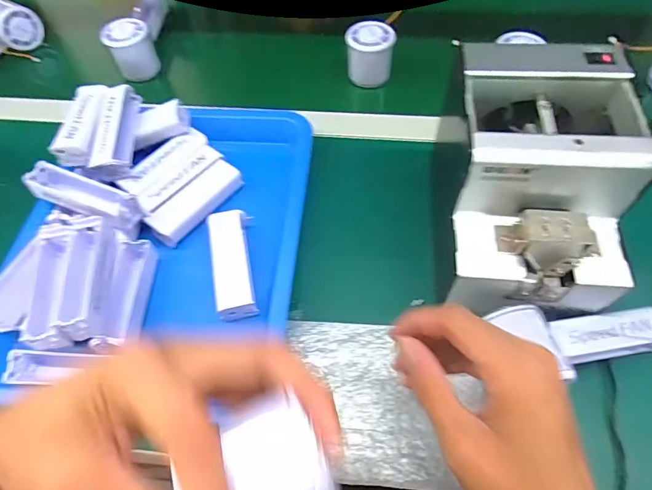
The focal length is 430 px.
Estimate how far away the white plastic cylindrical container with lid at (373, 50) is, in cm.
54.7
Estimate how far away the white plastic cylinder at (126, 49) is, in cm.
57.3
